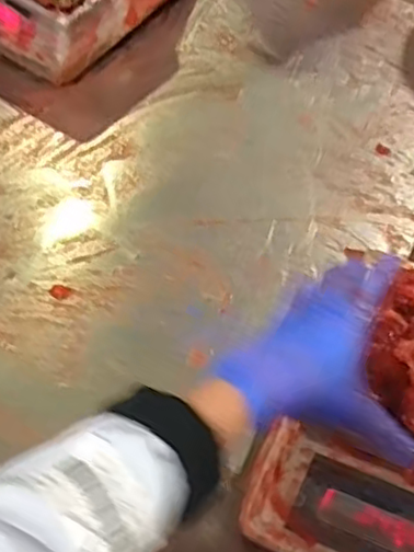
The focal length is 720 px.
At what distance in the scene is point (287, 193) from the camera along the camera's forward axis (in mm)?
837

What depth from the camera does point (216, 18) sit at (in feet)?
3.28

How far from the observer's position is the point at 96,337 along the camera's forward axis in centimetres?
71.9

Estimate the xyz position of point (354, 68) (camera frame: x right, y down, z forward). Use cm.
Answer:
(18.2, -25.5, 94.8)

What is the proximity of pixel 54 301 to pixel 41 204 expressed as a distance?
0.14 meters

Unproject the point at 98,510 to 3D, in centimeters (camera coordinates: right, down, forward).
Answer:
(-5.5, 11.8, 34.7)

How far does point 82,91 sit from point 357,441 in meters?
0.60

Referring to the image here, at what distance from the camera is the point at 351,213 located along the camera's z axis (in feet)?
2.73

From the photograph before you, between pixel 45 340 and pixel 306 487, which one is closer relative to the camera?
pixel 306 487

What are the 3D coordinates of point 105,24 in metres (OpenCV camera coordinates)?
(-0.124, -0.301, 0.913)

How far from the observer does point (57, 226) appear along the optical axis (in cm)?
79.7

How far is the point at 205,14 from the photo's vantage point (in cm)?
100.5

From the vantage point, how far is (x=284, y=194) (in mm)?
835

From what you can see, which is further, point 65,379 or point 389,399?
point 65,379

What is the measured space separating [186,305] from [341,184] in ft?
0.79

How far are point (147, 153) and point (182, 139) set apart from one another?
48 millimetres

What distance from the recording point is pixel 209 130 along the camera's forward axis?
0.89 meters

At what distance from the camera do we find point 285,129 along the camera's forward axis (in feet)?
2.91

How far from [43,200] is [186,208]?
0.532ft

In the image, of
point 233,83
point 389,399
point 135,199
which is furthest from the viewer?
point 233,83

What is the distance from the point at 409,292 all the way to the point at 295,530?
0.20 metres

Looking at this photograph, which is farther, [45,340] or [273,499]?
[45,340]

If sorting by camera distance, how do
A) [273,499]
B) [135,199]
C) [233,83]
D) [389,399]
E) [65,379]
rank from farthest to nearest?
[233,83], [135,199], [65,379], [273,499], [389,399]
